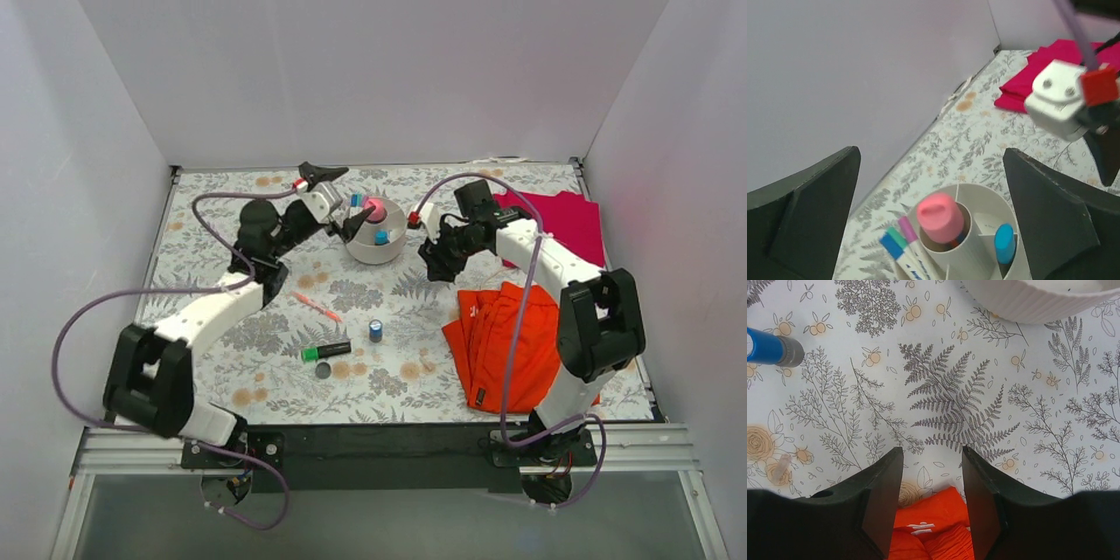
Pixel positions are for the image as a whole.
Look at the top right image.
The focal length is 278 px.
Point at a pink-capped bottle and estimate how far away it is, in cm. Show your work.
Pixel: (941, 216)
Edges: (925, 232), (959, 208)
Span in the image = √((959 − 925)² + (232 − 208)²) = 42 px
True span ≈ 4.2 cm
Depth = focal length × true span / span in the image = 278 × 4.2 / 42 = 27.8 cm
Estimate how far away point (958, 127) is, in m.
0.61
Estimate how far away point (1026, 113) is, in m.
0.56
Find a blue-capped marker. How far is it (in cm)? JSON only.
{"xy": [1003, 242], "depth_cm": 25.3}
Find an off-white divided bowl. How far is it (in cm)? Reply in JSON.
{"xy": [1002, 206], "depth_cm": 33.4}
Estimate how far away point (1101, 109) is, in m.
0.17
